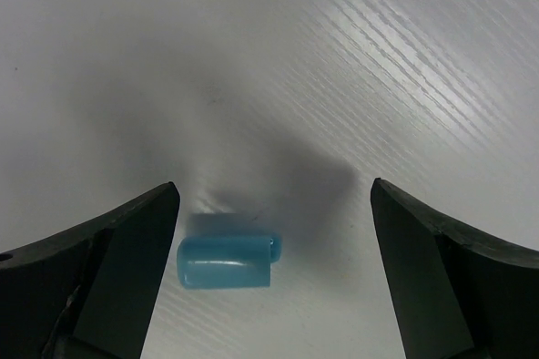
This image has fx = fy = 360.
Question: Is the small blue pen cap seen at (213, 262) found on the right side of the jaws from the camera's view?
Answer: Nope

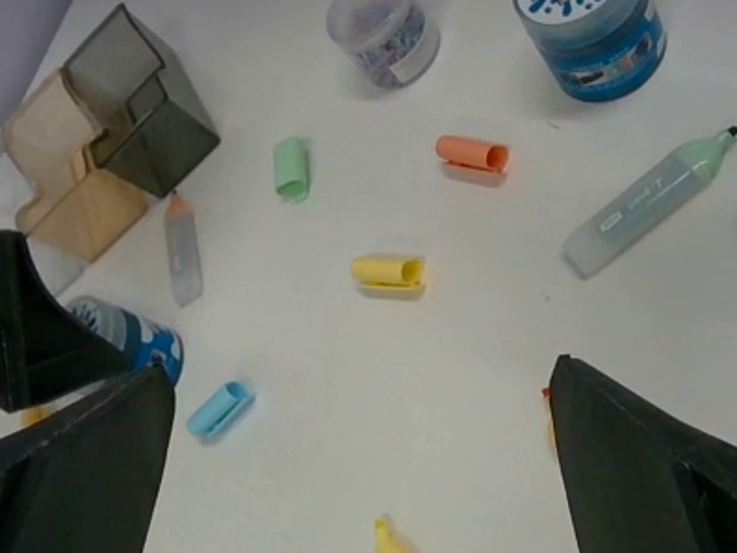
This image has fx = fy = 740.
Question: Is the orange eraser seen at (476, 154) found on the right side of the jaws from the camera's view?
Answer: Yep

